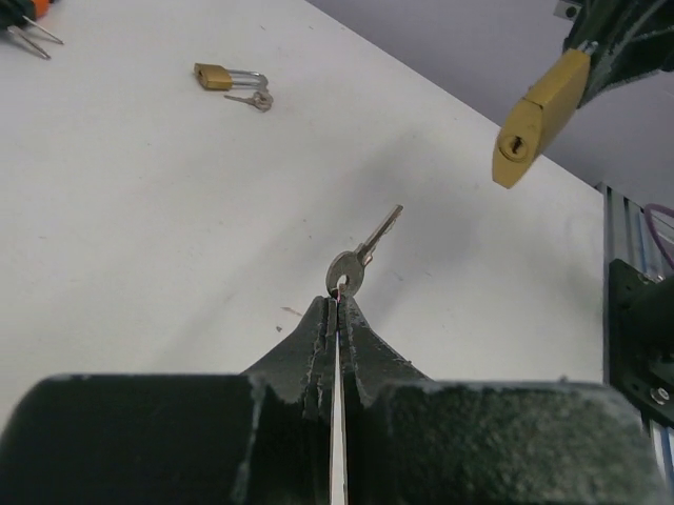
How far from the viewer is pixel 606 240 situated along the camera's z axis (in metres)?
0.505

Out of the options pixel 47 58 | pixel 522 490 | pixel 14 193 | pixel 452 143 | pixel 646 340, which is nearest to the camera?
pixel 522 490

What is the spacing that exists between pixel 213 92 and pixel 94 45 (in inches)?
4.27

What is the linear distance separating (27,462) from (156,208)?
10.70 inches

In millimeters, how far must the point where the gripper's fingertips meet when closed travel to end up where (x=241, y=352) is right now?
110

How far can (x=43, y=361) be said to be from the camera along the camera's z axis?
0.196m

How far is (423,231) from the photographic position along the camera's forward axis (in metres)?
0.373

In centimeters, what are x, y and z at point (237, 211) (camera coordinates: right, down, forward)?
(-7.4, -3.3, 30.4)

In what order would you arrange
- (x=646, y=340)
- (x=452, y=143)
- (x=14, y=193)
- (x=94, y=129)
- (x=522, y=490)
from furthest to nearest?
(x=452, y=143)
(x=646, y=340)
(x=94, y=129)
(x=14, y=193)
(x=522, y=490)

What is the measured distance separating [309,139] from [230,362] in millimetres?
243

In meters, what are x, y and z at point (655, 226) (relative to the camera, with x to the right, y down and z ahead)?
(0.455, -0.043, 0.584)

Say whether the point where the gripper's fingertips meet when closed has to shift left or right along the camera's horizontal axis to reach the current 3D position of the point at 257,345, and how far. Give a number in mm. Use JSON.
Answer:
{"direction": "left", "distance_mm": 47}

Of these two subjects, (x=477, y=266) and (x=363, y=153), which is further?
(x=363, y=153)

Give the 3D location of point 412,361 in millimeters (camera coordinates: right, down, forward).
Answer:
(50, 70, 277)

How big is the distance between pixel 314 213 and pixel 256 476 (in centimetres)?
30.5

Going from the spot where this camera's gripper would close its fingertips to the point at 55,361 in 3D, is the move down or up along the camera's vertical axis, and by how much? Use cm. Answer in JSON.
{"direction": "down", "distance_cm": 3.3}

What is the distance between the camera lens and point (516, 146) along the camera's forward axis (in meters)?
0.171

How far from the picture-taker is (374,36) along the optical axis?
2.140ft

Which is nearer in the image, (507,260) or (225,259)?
(225,259)

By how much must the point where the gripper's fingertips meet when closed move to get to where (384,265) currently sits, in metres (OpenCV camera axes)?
(0.037, -0.011, 0.177)

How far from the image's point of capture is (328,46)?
0.555m

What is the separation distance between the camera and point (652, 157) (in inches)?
23.02

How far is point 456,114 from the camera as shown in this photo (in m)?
0.572

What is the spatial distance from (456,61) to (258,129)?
0.397 m

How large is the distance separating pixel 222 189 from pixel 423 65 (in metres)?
0.472

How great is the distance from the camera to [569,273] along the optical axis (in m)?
0.421

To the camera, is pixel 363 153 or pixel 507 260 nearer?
pixel 507 260
